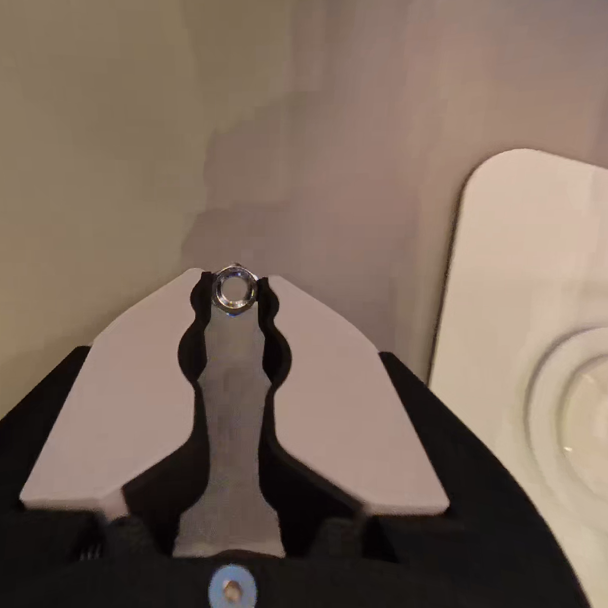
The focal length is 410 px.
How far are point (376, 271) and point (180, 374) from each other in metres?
0.127

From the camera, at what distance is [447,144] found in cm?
20.7

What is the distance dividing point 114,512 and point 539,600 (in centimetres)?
5.9

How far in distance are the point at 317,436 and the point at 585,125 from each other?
0.226 m

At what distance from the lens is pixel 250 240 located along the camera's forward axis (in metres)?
0.180

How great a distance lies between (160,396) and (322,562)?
0.041 meters

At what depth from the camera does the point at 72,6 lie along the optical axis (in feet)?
0.554

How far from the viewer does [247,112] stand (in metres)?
0.185

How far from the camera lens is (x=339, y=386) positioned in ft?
0.288

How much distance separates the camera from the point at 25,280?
155mm

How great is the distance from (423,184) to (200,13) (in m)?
0.129

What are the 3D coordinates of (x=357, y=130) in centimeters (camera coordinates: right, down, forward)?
(2.3, -8.0, 19.7)

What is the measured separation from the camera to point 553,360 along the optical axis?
20.0 cm

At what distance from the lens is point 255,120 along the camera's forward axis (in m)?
0.186

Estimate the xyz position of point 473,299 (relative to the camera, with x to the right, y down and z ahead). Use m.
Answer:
(0.073, -0.002, 0.200)

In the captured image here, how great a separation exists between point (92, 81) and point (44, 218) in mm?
65

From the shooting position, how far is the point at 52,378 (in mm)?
78

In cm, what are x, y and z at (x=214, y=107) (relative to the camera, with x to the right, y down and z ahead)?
(-4.1, -8.9, 18.1)
